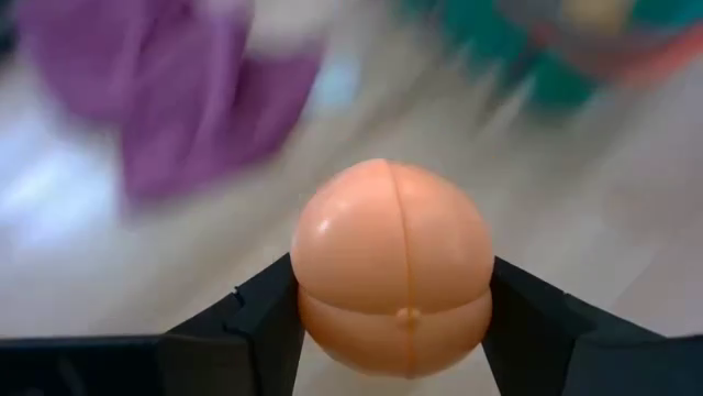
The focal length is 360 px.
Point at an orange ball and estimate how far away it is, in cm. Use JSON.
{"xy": [391, 252], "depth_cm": 7.3}
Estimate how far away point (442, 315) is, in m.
0.07
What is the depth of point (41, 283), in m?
0.26
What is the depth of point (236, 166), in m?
0.27
